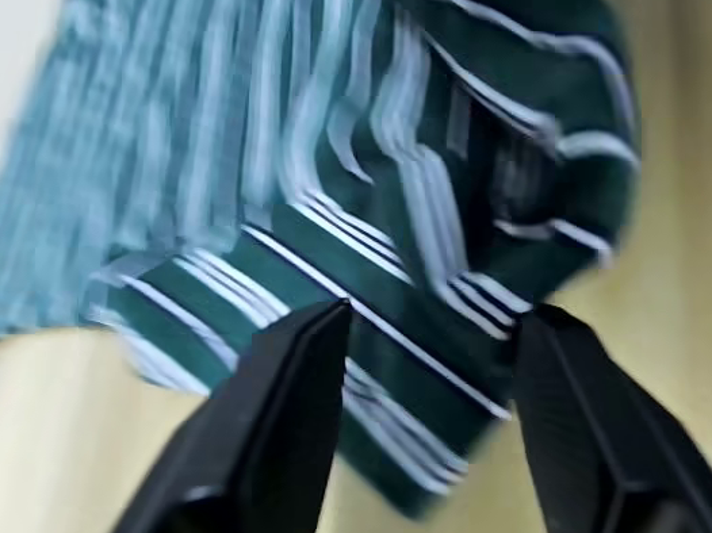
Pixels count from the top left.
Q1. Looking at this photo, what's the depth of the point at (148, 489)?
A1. approximately 5.4 centimeters

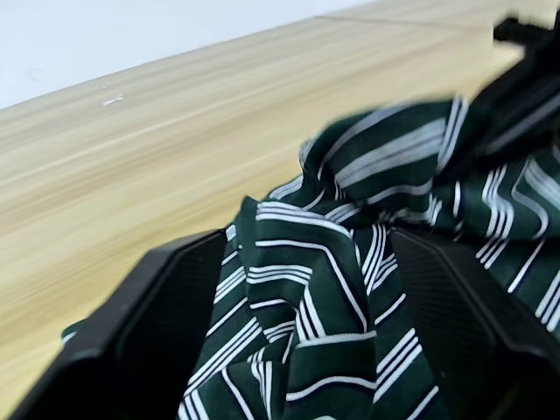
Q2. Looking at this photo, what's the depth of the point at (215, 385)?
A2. approximately 12.8 centimeters

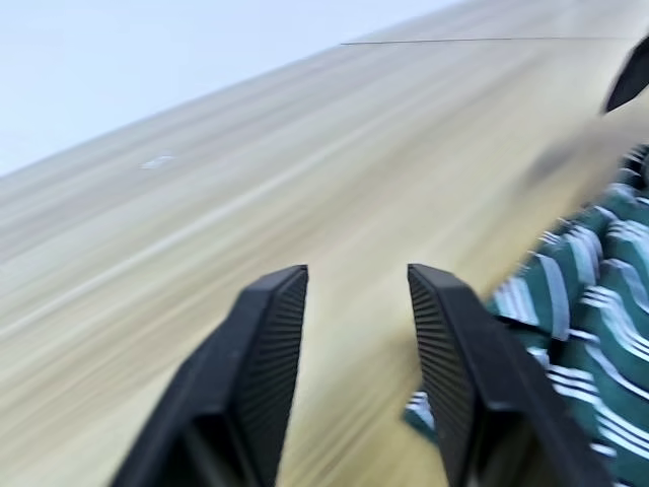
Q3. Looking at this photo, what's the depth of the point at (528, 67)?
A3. approximately 40.5 centimeters

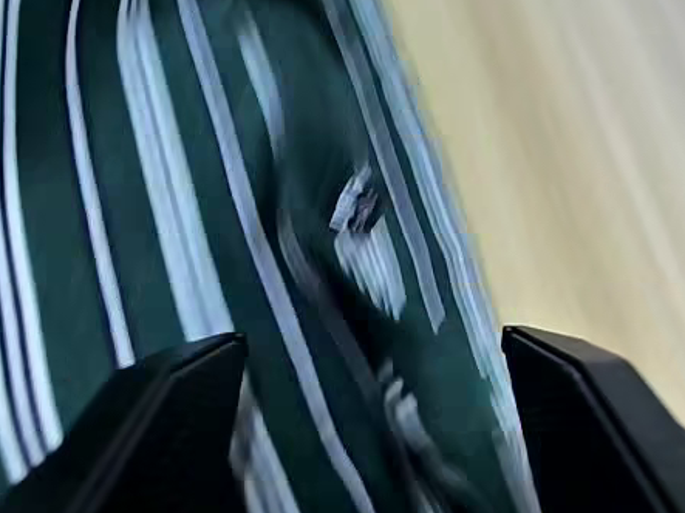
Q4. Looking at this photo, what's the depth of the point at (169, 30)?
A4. approximately 15.6 centimeters

